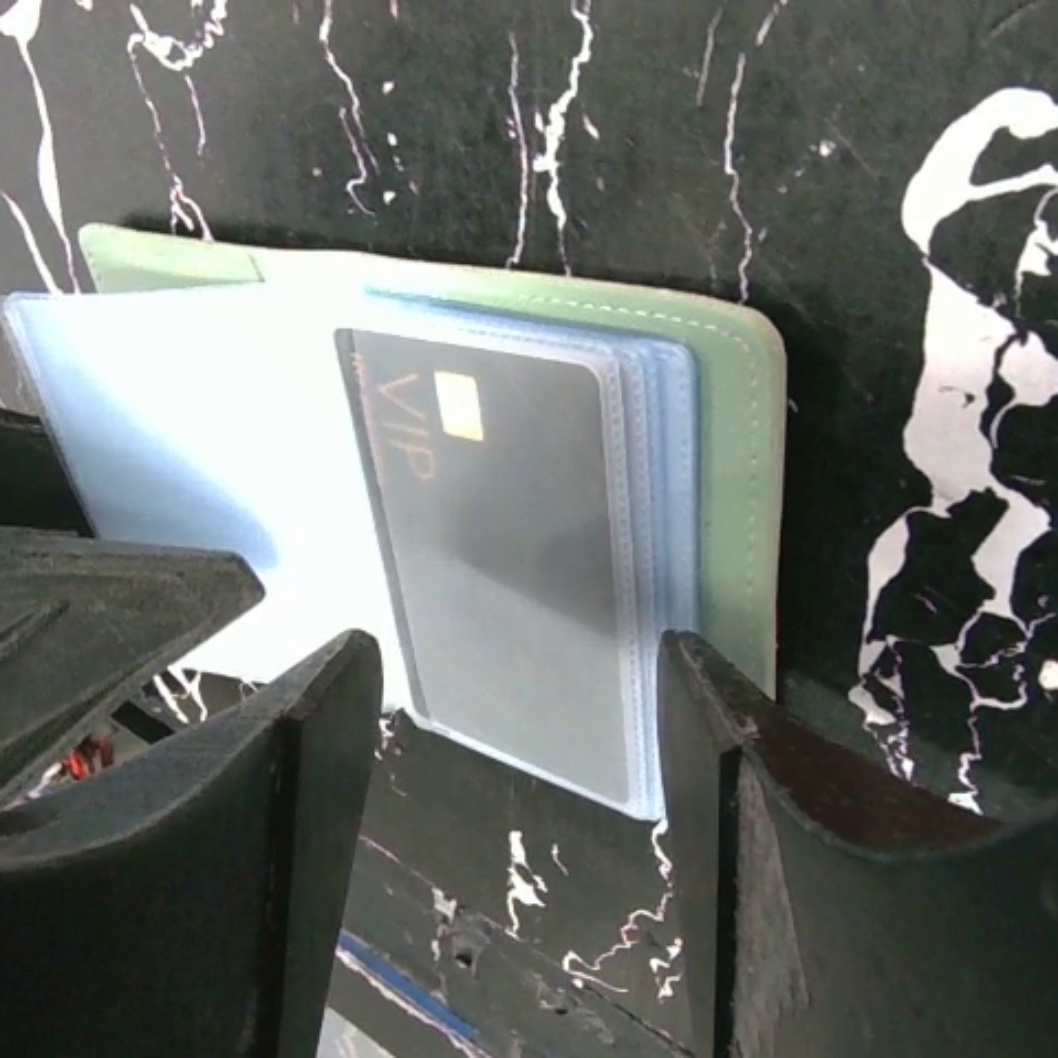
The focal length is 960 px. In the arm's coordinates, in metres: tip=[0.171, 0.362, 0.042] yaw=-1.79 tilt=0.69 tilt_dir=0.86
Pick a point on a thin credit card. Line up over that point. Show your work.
Thin credit card: at (479, 419)
Where the gripper would land: (574, 597)
Offset right in the image: about -0.017 m
Offset up in the image: about 0.028 m
Image right, in the arm's axes = (cos(yaw), sin(yaw)) = (cos(-1.79), sin(-1.79)) = (-0.217, -0.976)
Image up, in the arm's axes = (-sin(yaw), cos(yaw)) = (0.976, -0.217)
Move = offset right * image right + offset up * image up = -0.017 * (-0.217, -0.976) + 0.028 * (0.976, -0.217) = (0.031, 0.011) m
Goal = tip + move = (0.171, 0.362) + (0.031, 0.011) = (0.202, 0.373) m
Distance to move = sqrt(0.031^2 + 0.011^2) = 0.033 m
Already lined up (within 0.02 m)? 0.033 >= 0.02, so no
